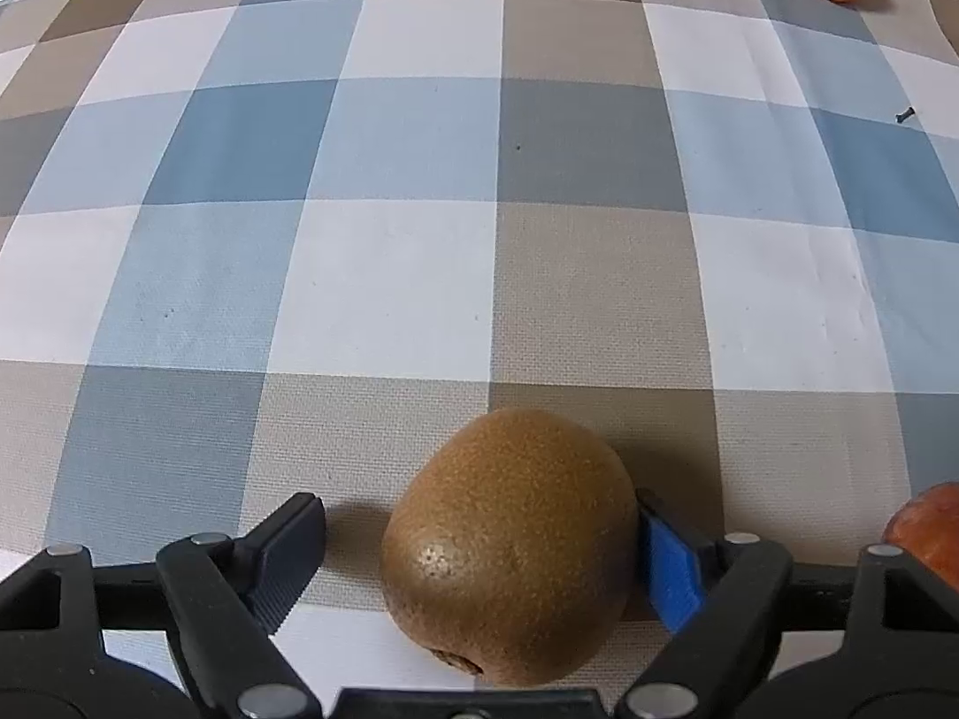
To pick up the brown kiwi, how wide is it across?
A) 1.2cm
B) 1.9cm
C) 3.0cm
D) 4.8cm
D) 4.8cm
distance from camera to the brown kiwi?
A) 7.6cm
B) 11.3cm
B) 11.3cm
